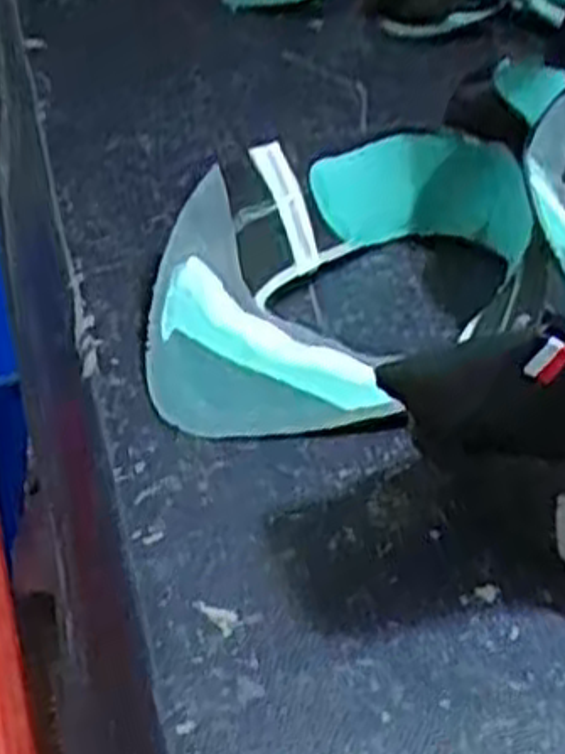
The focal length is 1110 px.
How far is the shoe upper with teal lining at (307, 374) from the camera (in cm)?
52.8
